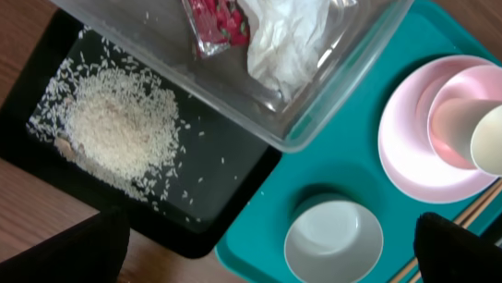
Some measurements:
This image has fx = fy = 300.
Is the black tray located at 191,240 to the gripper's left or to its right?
left

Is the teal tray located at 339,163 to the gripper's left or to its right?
right

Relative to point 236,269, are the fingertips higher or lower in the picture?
higher

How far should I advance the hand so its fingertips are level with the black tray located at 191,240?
20.5cm

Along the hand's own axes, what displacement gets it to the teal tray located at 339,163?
right 8.4cm, down 15.0cm, forward 25.0cm

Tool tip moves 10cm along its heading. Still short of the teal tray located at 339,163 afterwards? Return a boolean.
true

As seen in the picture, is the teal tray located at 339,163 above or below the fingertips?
above

